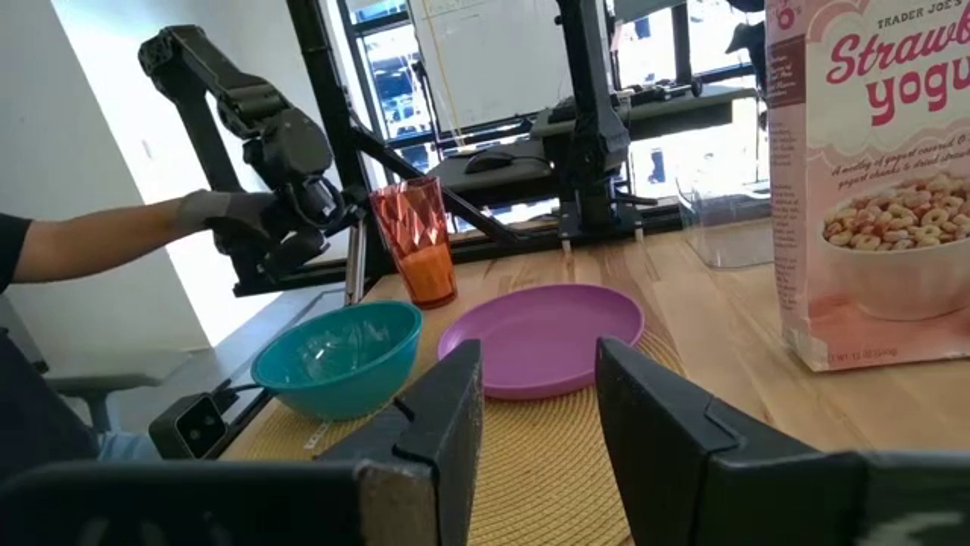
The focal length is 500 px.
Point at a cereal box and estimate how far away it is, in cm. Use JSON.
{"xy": [867, 55], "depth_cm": 28.4}
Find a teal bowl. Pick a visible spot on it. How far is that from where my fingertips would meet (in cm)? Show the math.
Where the fingertips would meet: pixel (543, 360), depth ≈ 10.9 cm
Teal bowl: pixel (344, 384), depth ≈ 38.2 cm
Ahead = object depth - fingertip depth = 38.2 - 10.9 = 27.3 cm
Right of the fingertips ≈ -12.7 cm
Down from the fingertips ≈ 6.6 cm
Straight-line distance = sqrt(ahead^2 + right^2 + down^2) = sqrt(27.3^2 + (-12.7)^2 + 6.6^2) = 30.8 cm
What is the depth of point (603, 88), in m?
0.667
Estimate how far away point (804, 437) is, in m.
0.318
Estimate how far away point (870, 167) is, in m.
0.313
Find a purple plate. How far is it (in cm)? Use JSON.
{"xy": [537, 326], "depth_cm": 51.4}
